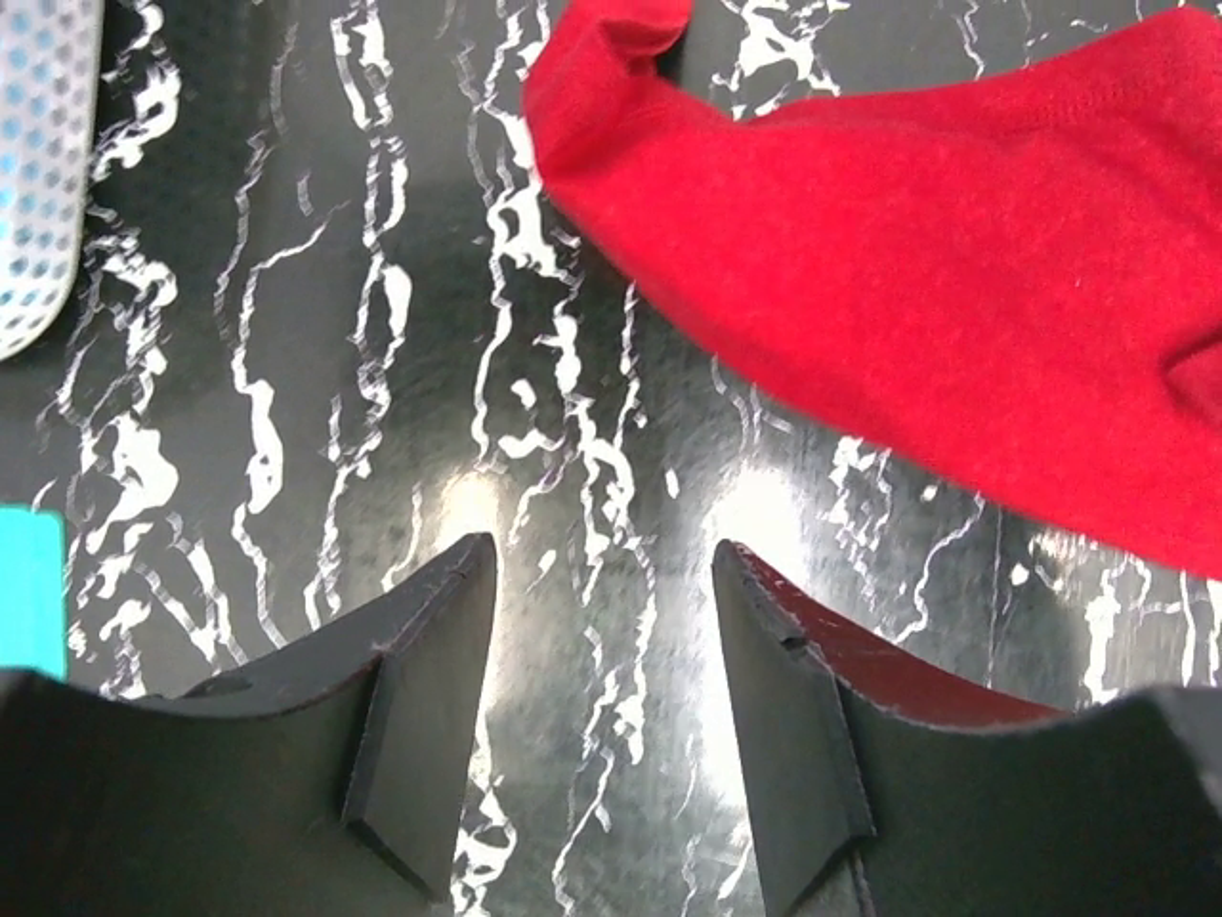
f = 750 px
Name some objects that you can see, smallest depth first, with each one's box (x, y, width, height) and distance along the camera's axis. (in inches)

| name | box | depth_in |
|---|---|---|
| white perforated plastic basket | [0, 0, 103, 359] | 10.0 |
| red cloth | [525, 0, 697, 577] | 10.4 |
| turquoise plastic object | [0, 506, 67, 174] | 12.3 |

